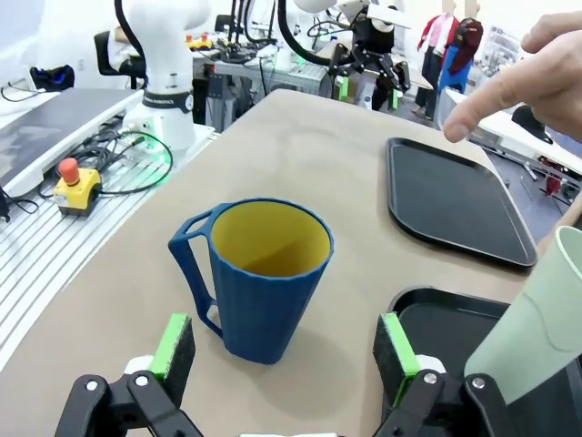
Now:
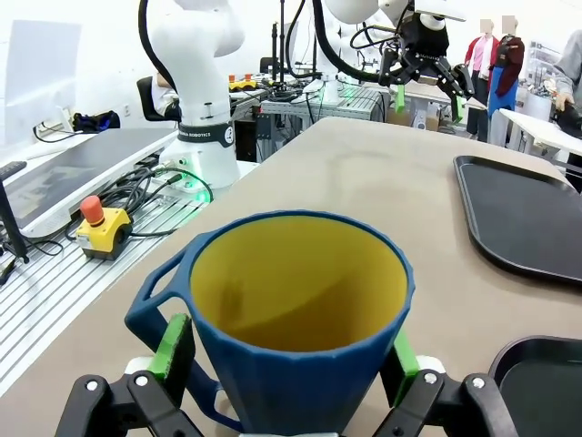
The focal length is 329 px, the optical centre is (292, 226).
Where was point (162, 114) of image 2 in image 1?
[116, 69]
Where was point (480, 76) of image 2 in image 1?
[435, 52]
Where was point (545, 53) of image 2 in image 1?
[504, 38]
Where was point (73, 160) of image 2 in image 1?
[39, 120]
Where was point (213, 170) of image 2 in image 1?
[173, 134]
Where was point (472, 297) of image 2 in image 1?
[383, 254]
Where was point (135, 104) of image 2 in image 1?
[90, 58]
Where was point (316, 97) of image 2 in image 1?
[268, 62]
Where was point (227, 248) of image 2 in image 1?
[225, 216]
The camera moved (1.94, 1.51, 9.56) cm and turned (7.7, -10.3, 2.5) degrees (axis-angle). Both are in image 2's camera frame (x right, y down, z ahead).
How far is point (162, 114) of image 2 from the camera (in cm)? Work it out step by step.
Match in image 1: (116, 69)
Lens distortion: too large to triangulate
Depth ≈ 227.1 cm
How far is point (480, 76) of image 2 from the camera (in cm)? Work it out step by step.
Match in image 1: (435, 52)
Lens distortion: too large to triangulate
Depth ≈ 313.3 cm
